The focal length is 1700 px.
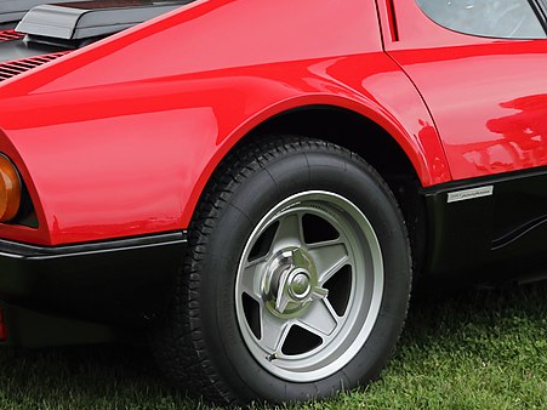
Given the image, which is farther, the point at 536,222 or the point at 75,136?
the point at 536,222

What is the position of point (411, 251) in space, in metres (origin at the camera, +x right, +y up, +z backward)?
(0.36, -0.12, -4.37)

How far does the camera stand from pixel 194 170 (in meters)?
3.89

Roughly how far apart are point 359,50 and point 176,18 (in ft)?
1.58

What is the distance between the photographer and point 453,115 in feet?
14.0

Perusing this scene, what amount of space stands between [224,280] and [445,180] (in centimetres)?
67

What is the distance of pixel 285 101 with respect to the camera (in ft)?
13.3

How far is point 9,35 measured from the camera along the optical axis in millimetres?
4507

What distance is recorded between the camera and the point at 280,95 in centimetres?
405

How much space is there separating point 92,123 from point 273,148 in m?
0.48

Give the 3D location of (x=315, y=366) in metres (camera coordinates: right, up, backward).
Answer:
(0.11, -0.41, -4.27)

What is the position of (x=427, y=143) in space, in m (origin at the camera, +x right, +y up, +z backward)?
(0.38, 0.15, -4.24)

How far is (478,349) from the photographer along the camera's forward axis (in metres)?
4.62

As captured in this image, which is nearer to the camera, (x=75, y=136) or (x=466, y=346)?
(x=75, y=136)

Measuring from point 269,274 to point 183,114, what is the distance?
19.4 inches

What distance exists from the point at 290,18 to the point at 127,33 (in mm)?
438

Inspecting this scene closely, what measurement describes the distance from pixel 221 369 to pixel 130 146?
1.97ft

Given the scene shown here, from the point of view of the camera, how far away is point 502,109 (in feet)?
14.3

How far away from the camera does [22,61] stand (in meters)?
4.09

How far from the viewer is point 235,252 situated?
3.99m
